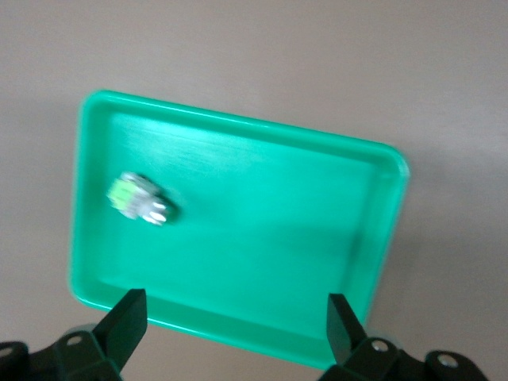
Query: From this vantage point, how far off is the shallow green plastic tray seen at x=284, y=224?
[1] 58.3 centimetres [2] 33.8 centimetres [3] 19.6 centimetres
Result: [2]
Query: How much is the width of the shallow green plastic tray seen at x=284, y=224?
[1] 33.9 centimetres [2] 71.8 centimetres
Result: [1]
